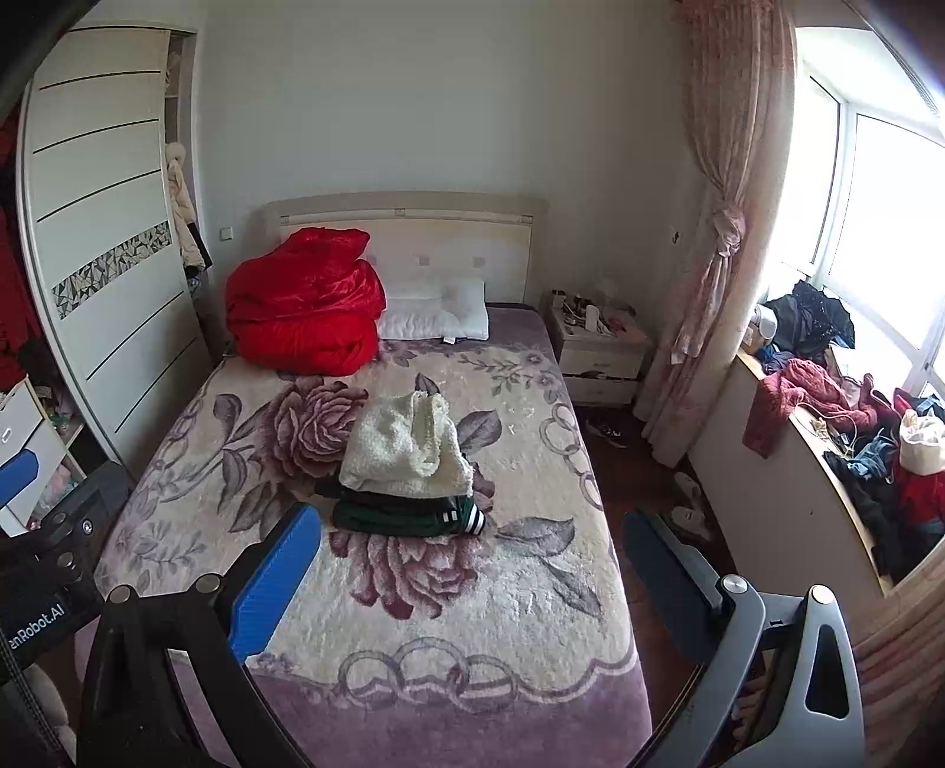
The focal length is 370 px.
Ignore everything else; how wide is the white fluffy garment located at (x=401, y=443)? 28.9 centimeters
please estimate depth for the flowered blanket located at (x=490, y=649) 69.7 centimeters
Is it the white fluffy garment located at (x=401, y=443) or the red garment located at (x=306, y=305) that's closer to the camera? The white fluffy garment
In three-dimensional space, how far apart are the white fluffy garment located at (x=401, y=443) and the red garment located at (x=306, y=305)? 71.0 centimeters
